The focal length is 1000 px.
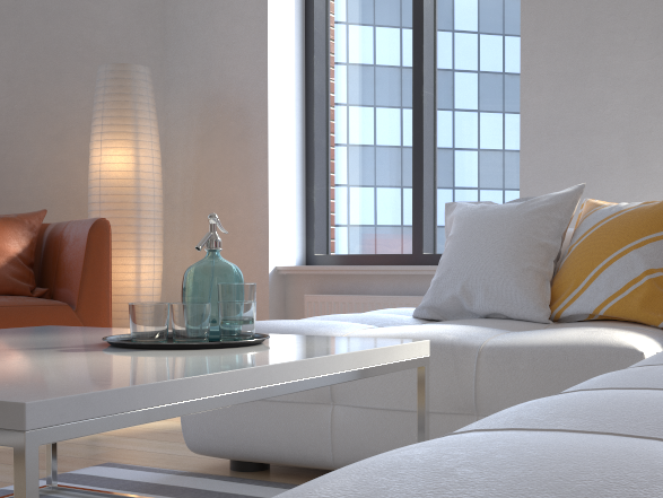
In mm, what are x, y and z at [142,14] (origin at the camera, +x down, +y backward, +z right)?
(-1209, -5289, -970)

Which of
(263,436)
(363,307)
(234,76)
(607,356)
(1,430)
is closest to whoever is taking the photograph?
(1,430)

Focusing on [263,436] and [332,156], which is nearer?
[263,436]

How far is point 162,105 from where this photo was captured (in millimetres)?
5303

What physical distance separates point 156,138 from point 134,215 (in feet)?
1.31

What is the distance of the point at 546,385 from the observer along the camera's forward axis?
92.0 inches

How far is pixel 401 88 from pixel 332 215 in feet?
2.47

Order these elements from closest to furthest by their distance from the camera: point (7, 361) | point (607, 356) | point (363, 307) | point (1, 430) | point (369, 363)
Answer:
point (1, 430)
point (7, 361)
point (369, 363)
point (607, 356)
point (363, 307)

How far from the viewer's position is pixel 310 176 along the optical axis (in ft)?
17.2

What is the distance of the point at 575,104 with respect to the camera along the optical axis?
4190 mm

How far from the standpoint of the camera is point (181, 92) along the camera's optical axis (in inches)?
207

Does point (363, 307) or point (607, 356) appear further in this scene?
point (363, 307)

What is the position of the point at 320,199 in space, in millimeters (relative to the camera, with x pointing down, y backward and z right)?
(-259, -5282, -58)

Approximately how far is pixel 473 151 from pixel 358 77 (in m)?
0.77

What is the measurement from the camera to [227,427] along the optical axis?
2804mm

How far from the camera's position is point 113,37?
5.25 meters

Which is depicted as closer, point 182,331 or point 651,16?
point 182,331

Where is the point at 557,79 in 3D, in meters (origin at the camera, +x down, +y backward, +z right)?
(-0.71, -4.23, 0.95)

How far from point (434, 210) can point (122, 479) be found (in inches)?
104

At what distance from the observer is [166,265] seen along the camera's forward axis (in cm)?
529

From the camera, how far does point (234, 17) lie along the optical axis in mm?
5083

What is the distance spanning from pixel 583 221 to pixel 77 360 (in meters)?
1.89

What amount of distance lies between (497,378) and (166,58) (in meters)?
3.42
